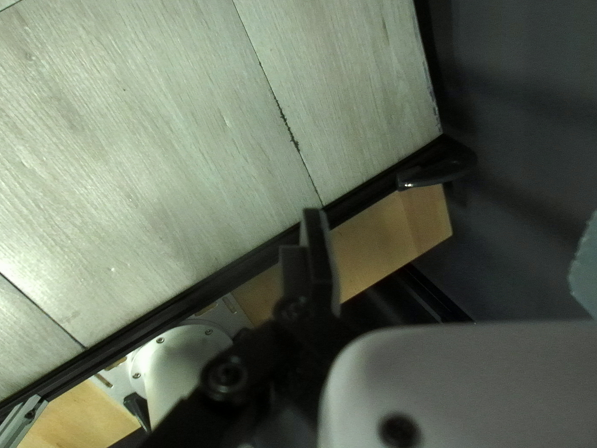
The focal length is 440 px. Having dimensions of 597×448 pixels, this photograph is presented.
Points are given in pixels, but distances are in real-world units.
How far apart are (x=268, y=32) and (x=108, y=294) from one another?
30.5 centimetres

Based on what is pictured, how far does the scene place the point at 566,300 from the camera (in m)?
0.55

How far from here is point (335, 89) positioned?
44.9 cm

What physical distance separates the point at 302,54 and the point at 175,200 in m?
0.19

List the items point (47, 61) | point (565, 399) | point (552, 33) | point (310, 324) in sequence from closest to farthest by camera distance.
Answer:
point (565, 399) < point (310, 324) < point (47, 61) < point (552, 33)

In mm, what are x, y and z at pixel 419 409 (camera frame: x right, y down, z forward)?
(19, 29, 71)

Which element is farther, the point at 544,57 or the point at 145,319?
the point at 145,319

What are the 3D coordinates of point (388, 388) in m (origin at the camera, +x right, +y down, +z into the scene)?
(0.015, 0.027, 0.074)

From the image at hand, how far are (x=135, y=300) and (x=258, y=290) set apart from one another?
14.2 cm

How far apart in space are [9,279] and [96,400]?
0.646ft

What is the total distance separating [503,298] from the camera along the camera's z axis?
67.4 centimetres

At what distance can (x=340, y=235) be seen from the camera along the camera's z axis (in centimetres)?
54.7

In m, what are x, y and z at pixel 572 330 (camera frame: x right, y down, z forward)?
(0.050, 0.020, 0.086)

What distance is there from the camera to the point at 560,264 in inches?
20.91

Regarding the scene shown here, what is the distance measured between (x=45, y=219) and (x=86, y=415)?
0.27 m

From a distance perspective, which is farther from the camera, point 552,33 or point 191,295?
point 191,295

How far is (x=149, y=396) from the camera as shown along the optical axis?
0.50 m

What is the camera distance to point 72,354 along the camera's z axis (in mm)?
477

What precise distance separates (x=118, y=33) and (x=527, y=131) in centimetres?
40.7

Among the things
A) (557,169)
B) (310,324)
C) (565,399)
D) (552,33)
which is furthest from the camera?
(557,169)

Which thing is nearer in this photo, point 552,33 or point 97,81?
point 97,81

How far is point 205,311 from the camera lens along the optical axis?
1.716 ft

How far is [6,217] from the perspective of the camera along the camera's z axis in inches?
15.04
